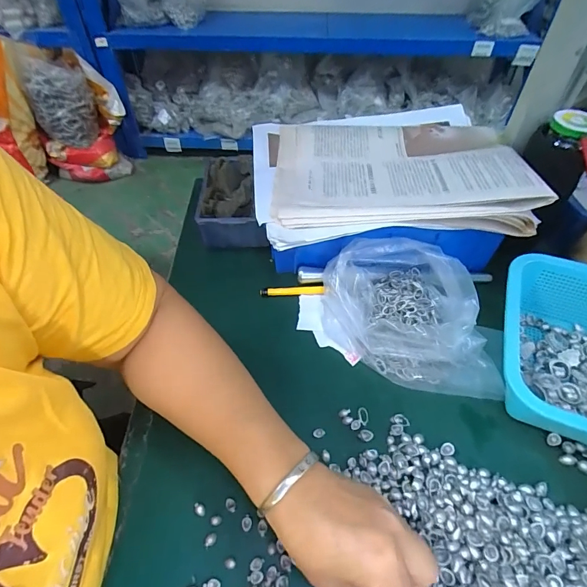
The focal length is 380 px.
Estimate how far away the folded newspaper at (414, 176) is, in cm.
45.6
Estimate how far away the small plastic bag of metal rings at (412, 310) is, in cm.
39.8
